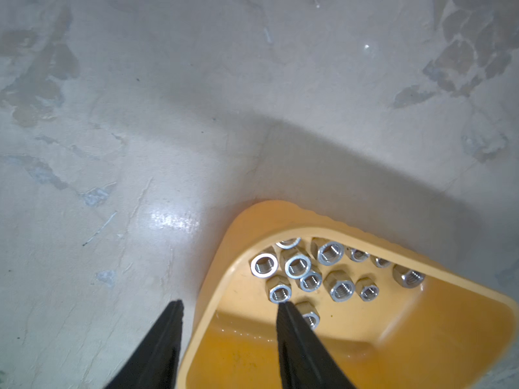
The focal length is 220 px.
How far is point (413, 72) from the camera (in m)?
0.157
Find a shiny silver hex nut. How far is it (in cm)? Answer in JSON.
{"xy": [367, 289], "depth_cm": 21.3}
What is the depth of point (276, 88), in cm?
15.0
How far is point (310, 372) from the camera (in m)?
0.067
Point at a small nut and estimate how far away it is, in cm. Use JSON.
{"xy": [338, 284], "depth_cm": 19.5}
